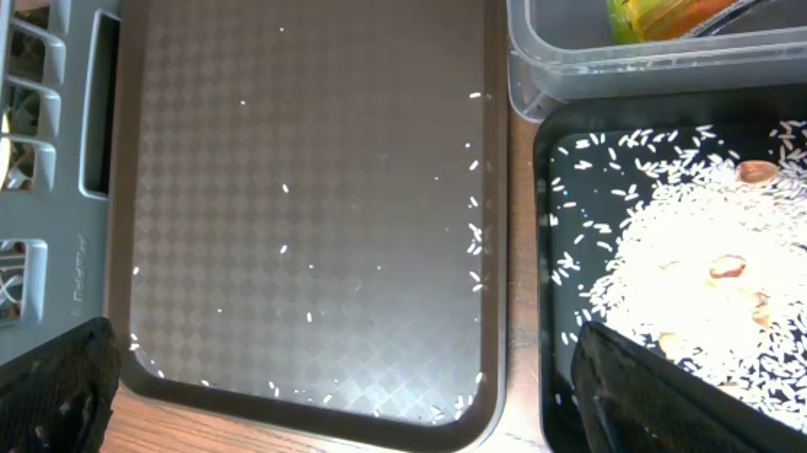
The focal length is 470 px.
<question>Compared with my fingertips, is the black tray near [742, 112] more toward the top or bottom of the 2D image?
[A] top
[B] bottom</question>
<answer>[A]</answer>
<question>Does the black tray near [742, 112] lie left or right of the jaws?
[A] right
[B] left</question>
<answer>[A]</answer>
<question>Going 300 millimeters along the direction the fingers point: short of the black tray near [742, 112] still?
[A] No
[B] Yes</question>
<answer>[A]</answer>
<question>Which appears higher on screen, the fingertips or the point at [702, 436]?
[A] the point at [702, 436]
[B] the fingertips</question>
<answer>[B]</answer>
